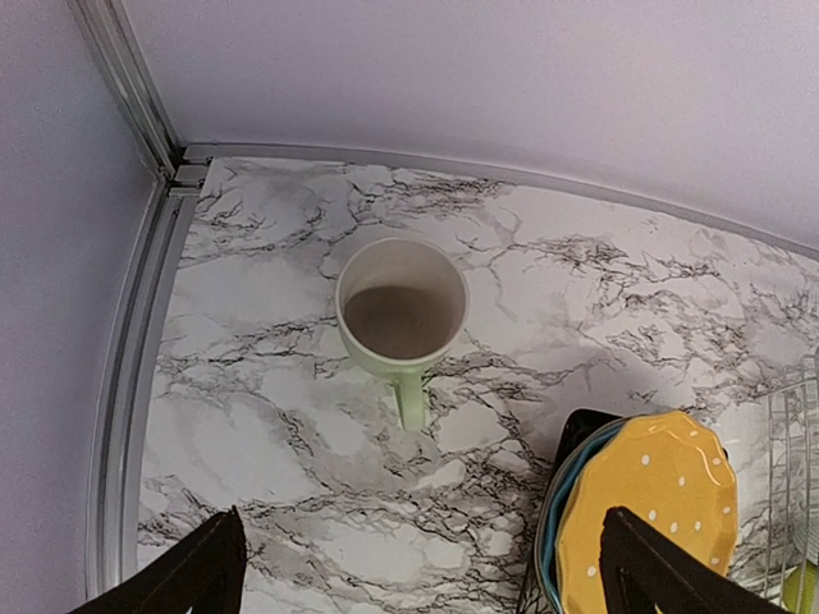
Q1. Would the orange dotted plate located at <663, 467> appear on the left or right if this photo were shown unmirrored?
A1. right

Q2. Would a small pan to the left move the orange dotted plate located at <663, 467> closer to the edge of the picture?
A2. yes

